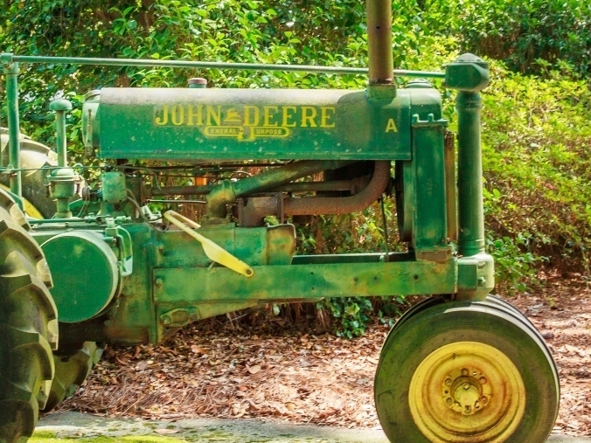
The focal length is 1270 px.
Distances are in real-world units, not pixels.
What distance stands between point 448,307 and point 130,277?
108 cm

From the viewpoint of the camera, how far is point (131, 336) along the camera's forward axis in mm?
4355

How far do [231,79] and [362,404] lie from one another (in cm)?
206

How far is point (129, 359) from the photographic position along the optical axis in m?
6.55

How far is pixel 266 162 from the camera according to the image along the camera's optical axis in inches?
185

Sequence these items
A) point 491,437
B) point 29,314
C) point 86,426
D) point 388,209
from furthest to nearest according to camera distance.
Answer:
point 388,209 → point 86,426 → point 491,437 → point 29,314

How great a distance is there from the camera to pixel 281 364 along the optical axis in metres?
6.33

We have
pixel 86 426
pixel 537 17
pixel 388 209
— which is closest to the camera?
pixel 86 426

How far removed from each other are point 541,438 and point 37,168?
2187 millimetres

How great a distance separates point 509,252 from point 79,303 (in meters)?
4.60

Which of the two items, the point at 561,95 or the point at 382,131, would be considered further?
the point at 561,95

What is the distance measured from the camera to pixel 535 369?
4.19 meters

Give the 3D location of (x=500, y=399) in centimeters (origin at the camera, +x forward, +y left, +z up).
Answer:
(421, -67, -59)

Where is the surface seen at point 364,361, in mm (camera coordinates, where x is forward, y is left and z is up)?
(6390, -343, -700)

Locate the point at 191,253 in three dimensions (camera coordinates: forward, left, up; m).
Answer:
(4.35, 0.36, -0.11)

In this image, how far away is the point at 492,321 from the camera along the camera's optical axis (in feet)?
13.8

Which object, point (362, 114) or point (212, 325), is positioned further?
point (212, 325)

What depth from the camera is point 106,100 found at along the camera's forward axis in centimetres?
422

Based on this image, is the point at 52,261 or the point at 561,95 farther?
the point at 561,95

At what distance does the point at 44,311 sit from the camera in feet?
11.8

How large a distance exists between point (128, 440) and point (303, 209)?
1180 mm

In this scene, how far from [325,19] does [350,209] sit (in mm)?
3522

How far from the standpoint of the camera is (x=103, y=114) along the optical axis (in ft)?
13.8
